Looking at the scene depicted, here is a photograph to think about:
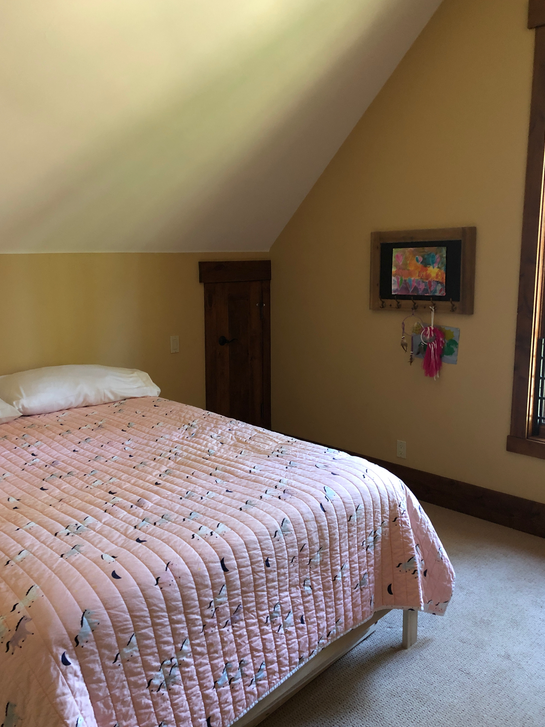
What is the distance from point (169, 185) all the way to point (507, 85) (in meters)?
1.74

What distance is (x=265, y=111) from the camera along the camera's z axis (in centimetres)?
302

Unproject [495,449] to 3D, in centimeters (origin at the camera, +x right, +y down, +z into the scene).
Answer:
(117, 45, 322)

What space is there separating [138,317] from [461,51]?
2.25 m

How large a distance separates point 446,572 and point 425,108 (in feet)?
7.83

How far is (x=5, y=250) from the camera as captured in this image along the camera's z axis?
304 centimetres

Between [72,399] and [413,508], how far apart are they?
169 cm

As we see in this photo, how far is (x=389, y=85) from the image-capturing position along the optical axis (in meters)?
3.41

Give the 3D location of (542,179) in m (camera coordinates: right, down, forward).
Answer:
(1.28, -0.87, 2.89)

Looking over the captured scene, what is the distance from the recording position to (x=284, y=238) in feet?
13.6

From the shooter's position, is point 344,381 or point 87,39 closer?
point 87,39

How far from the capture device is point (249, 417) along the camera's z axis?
14.2 ft

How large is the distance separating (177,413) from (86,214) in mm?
1112

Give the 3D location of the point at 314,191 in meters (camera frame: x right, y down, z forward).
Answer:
(0.27, -1.10, 3.90)

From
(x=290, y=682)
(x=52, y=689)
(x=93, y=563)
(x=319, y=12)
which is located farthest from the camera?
(x=319, y=12)

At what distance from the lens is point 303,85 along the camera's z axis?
2.99 meters

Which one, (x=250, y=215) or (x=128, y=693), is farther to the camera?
(x=250, y=215)

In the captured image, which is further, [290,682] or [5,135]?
[5,135]

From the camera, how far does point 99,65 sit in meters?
2.24

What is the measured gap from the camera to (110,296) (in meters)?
3.49

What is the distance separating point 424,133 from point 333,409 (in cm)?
174

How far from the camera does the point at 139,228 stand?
11.1 ft

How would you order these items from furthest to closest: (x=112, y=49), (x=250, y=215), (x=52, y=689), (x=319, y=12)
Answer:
(x=250, y=215), (x=319, y=12), (x=112, y=49), (x=52, y=689)
